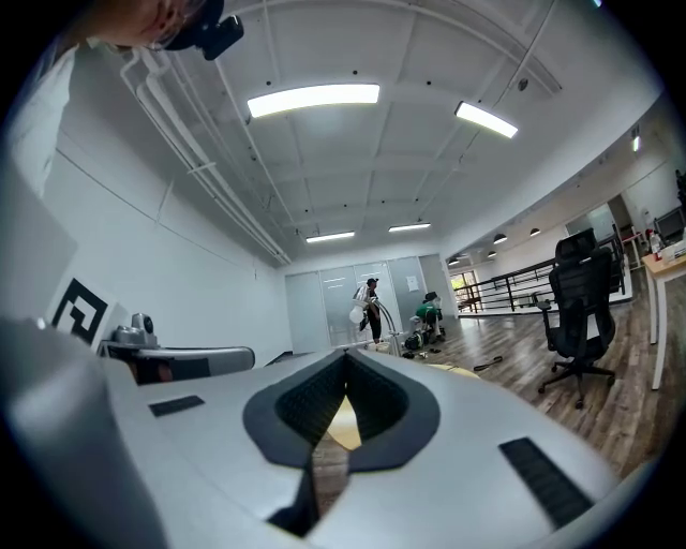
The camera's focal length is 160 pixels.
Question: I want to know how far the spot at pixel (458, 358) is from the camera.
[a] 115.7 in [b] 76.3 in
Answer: b

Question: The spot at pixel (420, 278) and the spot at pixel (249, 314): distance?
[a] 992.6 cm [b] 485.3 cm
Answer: b

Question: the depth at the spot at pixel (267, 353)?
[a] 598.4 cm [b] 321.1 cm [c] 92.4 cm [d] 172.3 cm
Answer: b

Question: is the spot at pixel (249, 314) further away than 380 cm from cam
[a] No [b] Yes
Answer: a

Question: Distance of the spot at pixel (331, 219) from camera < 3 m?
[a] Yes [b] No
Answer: b

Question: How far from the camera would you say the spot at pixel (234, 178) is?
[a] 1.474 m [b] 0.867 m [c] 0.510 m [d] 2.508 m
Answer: d

